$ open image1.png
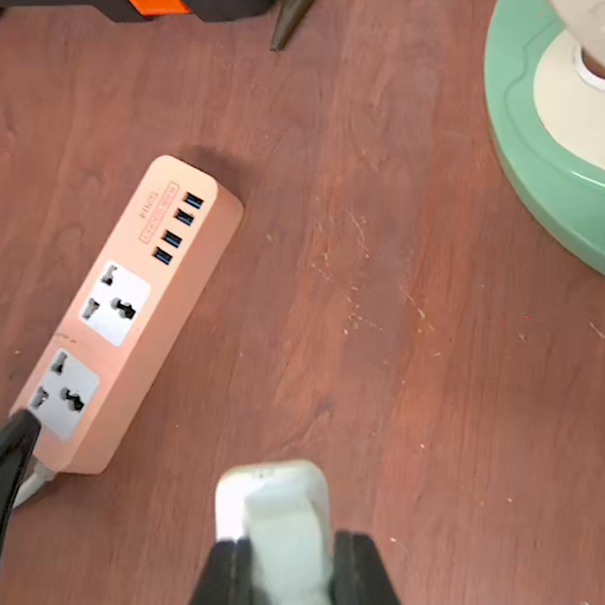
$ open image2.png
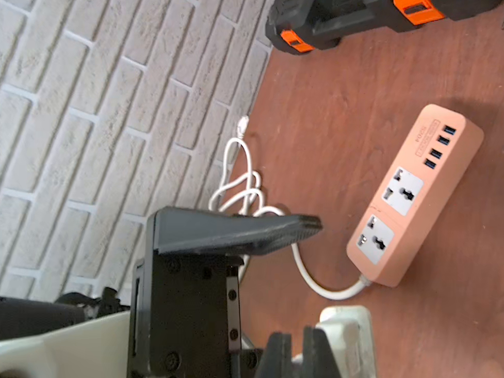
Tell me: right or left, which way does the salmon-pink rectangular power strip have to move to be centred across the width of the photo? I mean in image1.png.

Right.

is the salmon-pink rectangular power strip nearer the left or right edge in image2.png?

Right.

